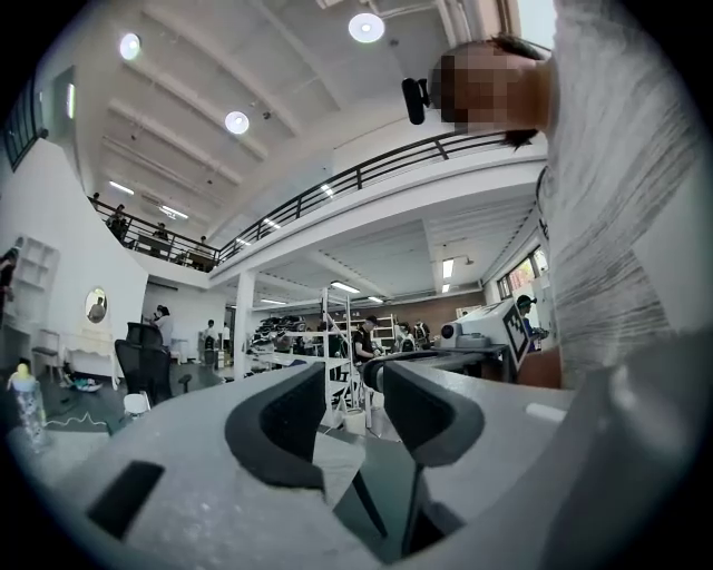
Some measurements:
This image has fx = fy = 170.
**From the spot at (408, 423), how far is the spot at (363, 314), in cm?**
~651 cm

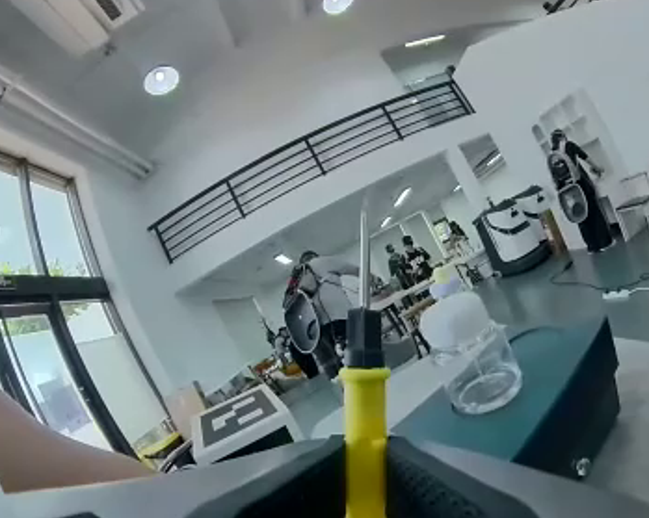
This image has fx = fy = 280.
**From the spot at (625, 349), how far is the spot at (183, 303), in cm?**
~489 cm

